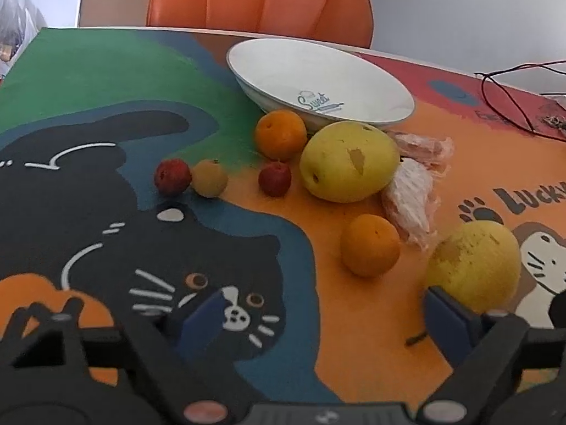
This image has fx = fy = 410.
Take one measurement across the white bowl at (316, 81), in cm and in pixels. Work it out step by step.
Actual size ≈ 18.9 cm
Opposite edges: (227, 62), (410, 115)
Size in pixels = √((410 - 227)² + (115 - 62)²) = 191 px
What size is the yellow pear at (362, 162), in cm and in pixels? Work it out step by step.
Actual size ≈ 7.4 cm
Opposite edges: (299, 162), (399, 162)
Size in pixels = 399 - 299 = 100 px
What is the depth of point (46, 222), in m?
0.212
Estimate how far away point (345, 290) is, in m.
0.247
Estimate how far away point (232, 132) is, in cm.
35.1
